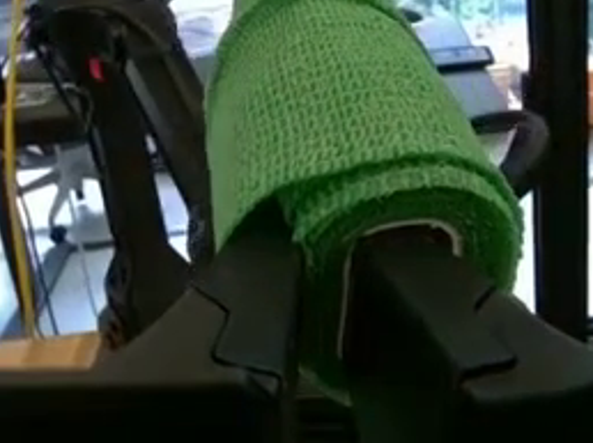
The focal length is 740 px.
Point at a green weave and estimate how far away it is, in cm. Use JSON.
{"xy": [341, 138], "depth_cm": 9.8}
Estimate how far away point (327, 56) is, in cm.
11.3
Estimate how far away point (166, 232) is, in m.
0.631
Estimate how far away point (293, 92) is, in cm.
10.8
